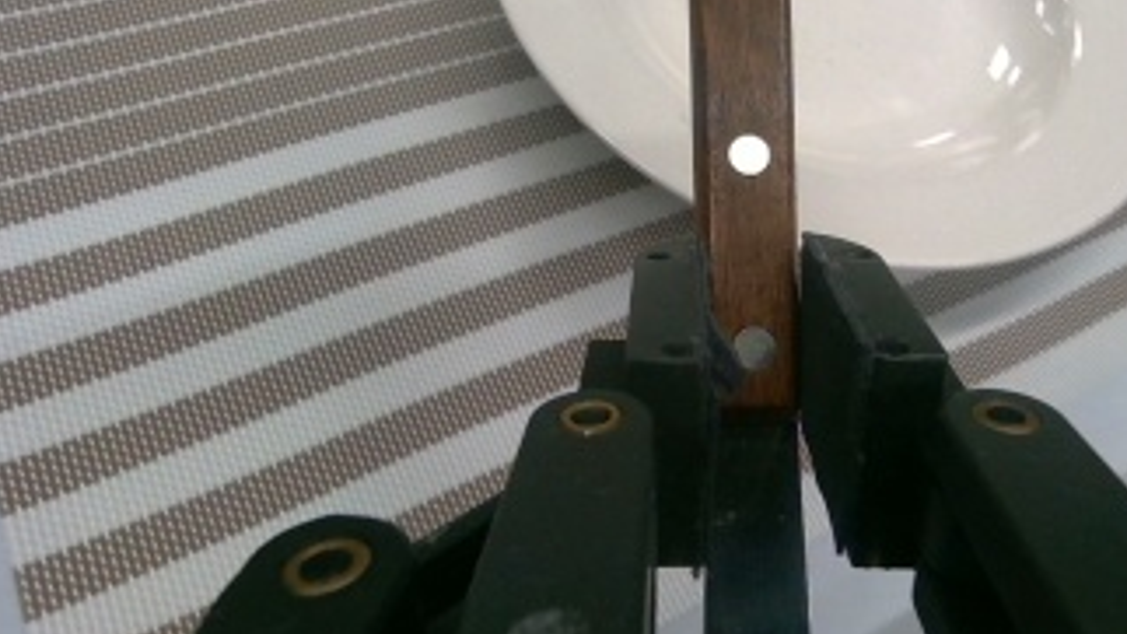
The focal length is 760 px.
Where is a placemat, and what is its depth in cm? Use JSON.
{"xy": [292, 225], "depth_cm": 19.3}
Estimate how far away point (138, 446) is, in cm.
16.7
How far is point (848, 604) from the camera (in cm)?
18.2
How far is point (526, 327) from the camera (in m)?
0.194
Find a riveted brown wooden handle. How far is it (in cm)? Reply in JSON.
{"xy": [754, 36], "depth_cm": 10.3}
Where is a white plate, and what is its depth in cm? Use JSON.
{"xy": [988, 29], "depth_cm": 25.2}
